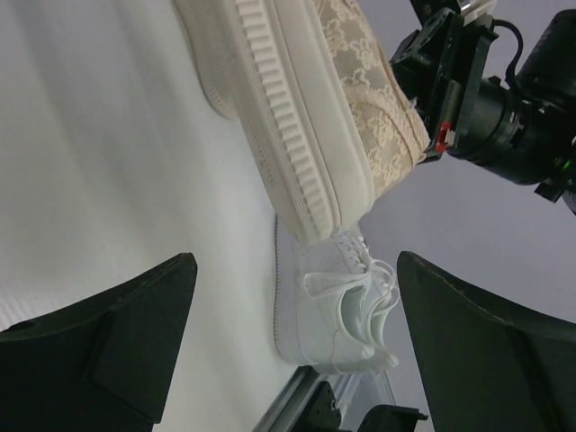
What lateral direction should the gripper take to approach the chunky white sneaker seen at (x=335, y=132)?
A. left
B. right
B
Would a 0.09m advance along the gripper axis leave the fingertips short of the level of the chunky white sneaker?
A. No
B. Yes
A
